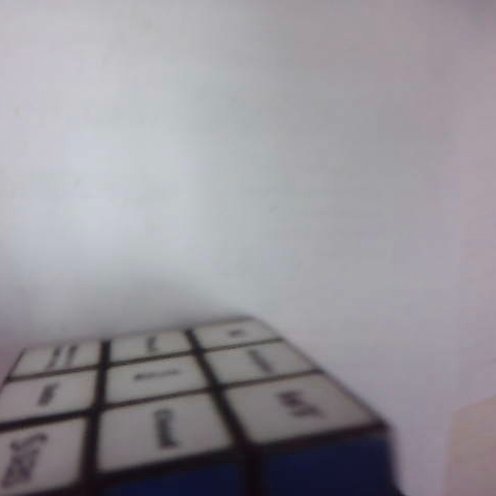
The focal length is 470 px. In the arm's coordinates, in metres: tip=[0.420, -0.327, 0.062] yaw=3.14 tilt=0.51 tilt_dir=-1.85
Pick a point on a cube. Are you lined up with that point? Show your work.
Cube: pixel (168, 409)
Going straight down, the gripper lands at: (137, 403)
Gap right in the picture: about 0.002 m
Gap up in the picture: about 0.015 m
Picture right, in the arm's axes = (cos(yaw), sin(yaw)) = (cos(3.14), sin(3.14)) = (-1.000, 0.002)
Picture up, in the arm's axes = (-sin(yaw), cos(yaw)) = (-0.002, -1.000)
Move = gap right * picture right + gap up * picture up = 0.002 * (-1.000, 0.002) + 0.015 * (-0.002, -1.000) = (-0.002, -0.015) m
Goal = tip + move = (0.420, -0.327) + (-0.002, -0.015) = (0.418, -0.342) m
Length of the move = sqrt((-0.002)^2 + (-0.015)^2) = 0.015 m
Lined up (within 0.02 m)? 0.015 < 0.02, so yes
